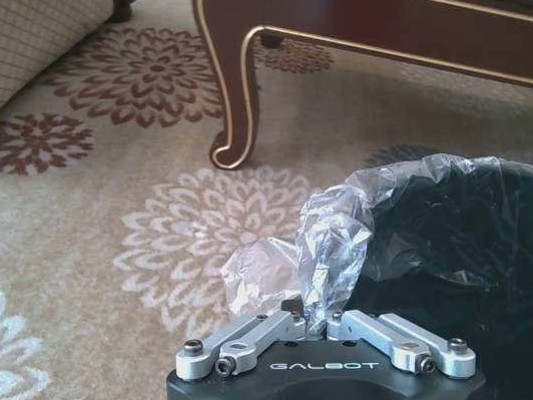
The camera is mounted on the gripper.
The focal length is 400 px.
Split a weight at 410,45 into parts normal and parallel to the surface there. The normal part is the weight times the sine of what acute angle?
approximately 0°
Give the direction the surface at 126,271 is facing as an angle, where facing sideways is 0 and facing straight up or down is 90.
approximately 90°
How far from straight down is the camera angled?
approximately 47°
